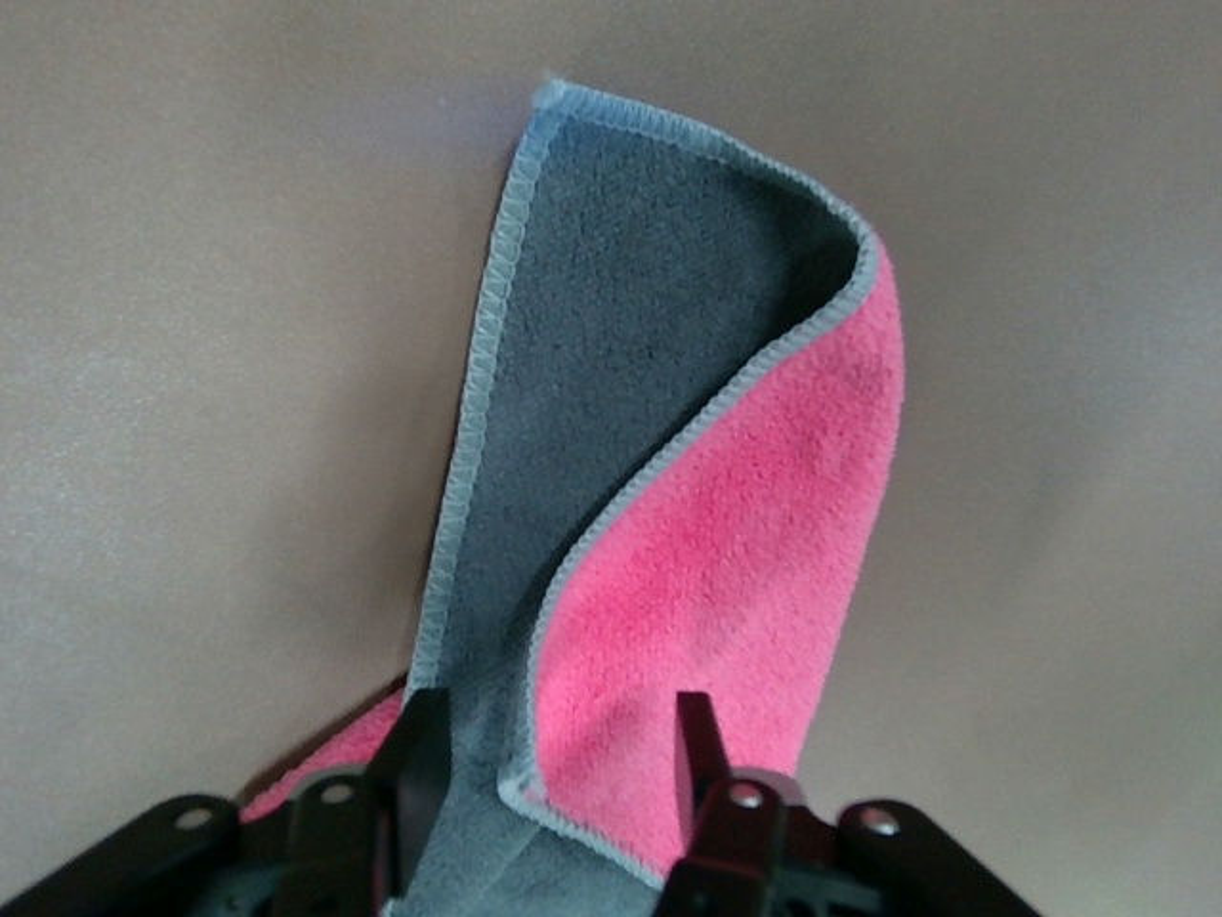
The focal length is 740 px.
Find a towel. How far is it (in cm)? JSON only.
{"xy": [684, 386], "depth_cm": 17.4}
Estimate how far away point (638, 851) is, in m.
0.195
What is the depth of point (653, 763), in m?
0.190
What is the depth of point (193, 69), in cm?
13.2
